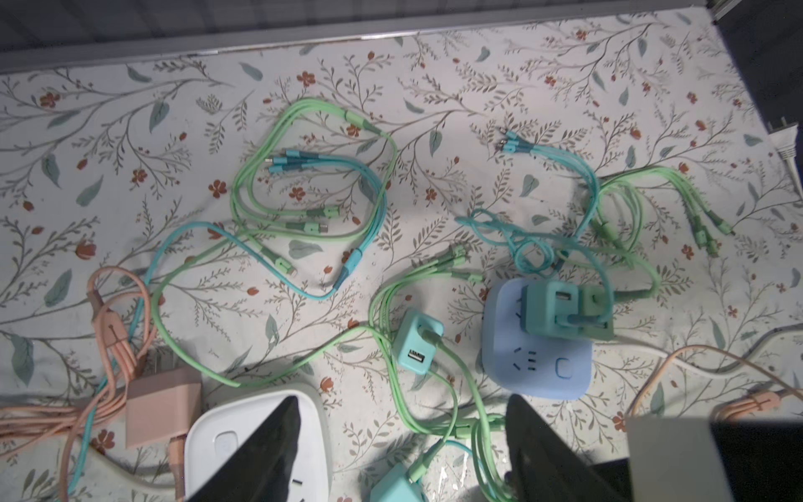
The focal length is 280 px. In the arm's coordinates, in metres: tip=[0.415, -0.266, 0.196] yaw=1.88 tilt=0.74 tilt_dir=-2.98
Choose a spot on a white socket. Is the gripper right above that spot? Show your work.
White socket: at (218, 434)
Where the gripper would land: (373, 362)
Gap right in the picture ≈ -0.117 m
Gap up in the picture ≈ -0.042 m
Picture right, in the arm's axes = (cos(yaw), sin(yaw)) = (cos(1.88), sin(1.88)) = (-0.304, 0.953)
Picture up, in the arm's axes = (-sin(yaw), cos(yaw)) = (-0.953, -0.304)
Move = gap right × picture right + gap up × picture up = -0.117 × (-0.304, 0.953) + (-0.042) × (-0.953, -0.304) = (0.076, -0.099) m
Goal = tip + move = (0.415, -0.266) + (0.076, -0.099) = (0.491, -0.365) m
Length of the move = √(0.076² + (-0.099)²) = 0.125 m
Lined up (within 0.02 m)? 0.125 ≥ 0.02, so no
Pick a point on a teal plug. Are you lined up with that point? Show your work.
Teal plug: at (565, 311)
Where the gripper would land: (373, 362)
Gap right in the picture ≈ 0.142 m
Gap up in the picture ≈ 0.038 m
Picture right, in the arm's axes = (cos(yaw), sin(yaw)) = (cos(1.88), sin(1.88)) = (-0.304, 0.953)
Picture up, in the arm's axes = (-sin(yaw), cos(yaw)) = (-0.953, -0.304)
Move = gap right × picture right + gap up × picture up = 0.142 × (-0.304, 0.953) + 0.038 × (-0.953, -0.304) = (-0.079, 0.124) m
Goal = tip + move = (0.415, -0.266) + (-0.079, 0.124) = (0.336, -0.142) m
Length of the move = √((-0.079)² + 0.124²) = 0.147 m
Lined up (within 0.02 m)? 0.147 ≥ 0.02, so no
